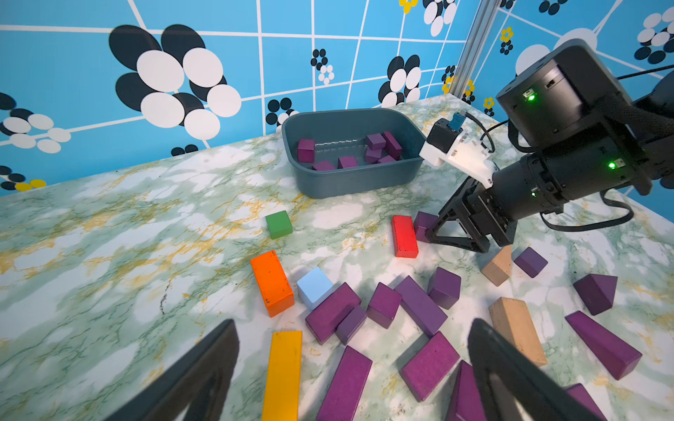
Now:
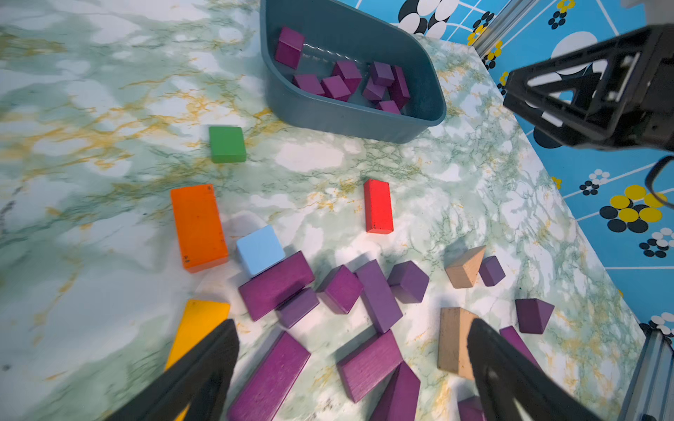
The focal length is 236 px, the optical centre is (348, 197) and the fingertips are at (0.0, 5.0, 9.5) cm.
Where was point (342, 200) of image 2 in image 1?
[370, 239]
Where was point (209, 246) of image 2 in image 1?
[280, 289]
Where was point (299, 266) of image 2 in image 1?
[347, 293]
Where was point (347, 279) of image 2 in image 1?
[386, 293]
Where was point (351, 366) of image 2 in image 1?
[410, 367]
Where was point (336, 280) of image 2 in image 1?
[377, 295]
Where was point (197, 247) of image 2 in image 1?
[272, 291]
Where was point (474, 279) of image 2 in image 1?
[508, 270]
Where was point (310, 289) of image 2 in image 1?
[358, 308]
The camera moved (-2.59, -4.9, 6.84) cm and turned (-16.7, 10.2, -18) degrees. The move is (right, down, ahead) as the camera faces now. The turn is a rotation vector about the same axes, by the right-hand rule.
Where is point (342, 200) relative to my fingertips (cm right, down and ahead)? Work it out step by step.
In image 1: (370, 239)
Lens distortion: small, but non-square pixels can throw off triangulation
Depth: about 28.2 cm
Right of the camera = (x - centre x) * depth / focal length = (342 - 348) * 28.2 / 236 = -0.7 cm
Down from the camera = (y - centre y) * depth / focal length = (200 - 197) * 28.2 / 236 = 0.4 cm
Offset = (right, down, depth) - fingertips = (-0.7, 0.4, 28.2) - (0.0, 5.0, 9.5) = (-0.7, -4.6, 18.7) cm
Between the fingers? no
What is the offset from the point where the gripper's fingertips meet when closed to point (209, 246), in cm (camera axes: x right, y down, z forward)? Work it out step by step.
In image 1: (280, 289)
Lens distortion: small, but non-square pixels can throw off triangulation
Depth: about 18.0 cm
Right of the camera: about -10.6 cm
Down from the camera: about 3.5 cm
Offset = (right, down, depth) - fingertips = (-10.6, 3.5, 18.0) - (0.0, 5.0, 9.5) = (-10.6, -1.5, 8.5) cm
Between the fingers? no
